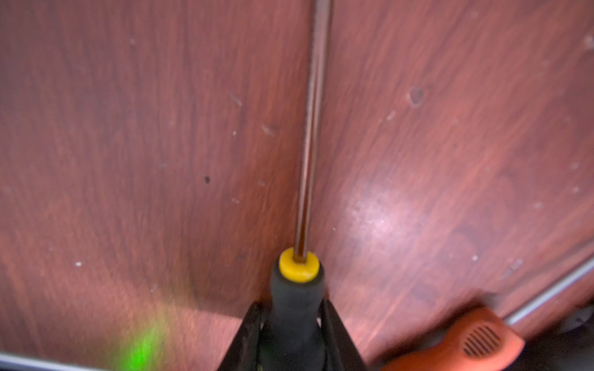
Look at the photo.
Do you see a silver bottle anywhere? No.
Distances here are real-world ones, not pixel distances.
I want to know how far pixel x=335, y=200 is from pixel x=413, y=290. I'd say 5.5 cm.
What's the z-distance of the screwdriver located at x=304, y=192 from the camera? The screwdriver located at x=304, y=192 sits about 6.5 cm away.
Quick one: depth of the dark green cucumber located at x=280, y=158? I can't tell, because I don't see any dark green cucumber.
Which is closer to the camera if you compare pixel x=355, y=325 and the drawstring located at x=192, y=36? No drawstring in view, so I can't say.
